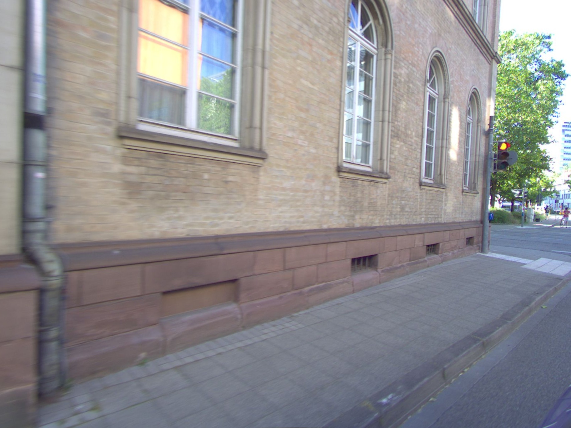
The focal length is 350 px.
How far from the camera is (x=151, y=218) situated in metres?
3.00

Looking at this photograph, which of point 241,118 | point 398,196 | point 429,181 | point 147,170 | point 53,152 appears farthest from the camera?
point 429,181

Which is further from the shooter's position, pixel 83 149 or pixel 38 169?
pixel 83 149

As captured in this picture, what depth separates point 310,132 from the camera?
14.7 feet

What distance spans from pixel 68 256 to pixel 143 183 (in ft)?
2.47

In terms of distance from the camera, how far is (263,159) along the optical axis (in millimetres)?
3859

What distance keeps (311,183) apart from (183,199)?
1.84m

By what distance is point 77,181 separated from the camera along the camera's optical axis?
2.58m

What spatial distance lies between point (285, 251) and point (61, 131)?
2.44 metres

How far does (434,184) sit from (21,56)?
729cm

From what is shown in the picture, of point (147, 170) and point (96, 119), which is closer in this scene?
point (96, 119)

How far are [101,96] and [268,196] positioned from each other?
1.88 meters

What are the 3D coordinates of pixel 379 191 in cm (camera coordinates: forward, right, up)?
(588, 158, 36)

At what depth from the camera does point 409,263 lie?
6686 millimetres

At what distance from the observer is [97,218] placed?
8.81 feet

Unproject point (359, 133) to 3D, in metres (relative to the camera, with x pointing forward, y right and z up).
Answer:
(5.98, 1.26, 1.31)

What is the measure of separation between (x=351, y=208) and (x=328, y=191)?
2.16 feet

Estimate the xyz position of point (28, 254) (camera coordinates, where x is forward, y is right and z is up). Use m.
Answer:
(2.28, -1.61, -0.24)

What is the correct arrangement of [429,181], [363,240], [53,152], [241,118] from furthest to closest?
[429,181], [363,240], [241,118], [53,152]

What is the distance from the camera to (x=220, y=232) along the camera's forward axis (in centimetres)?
352

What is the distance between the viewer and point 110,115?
2700 mm

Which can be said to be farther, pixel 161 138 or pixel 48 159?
pixel 161 138

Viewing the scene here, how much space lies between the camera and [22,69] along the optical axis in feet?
6.68
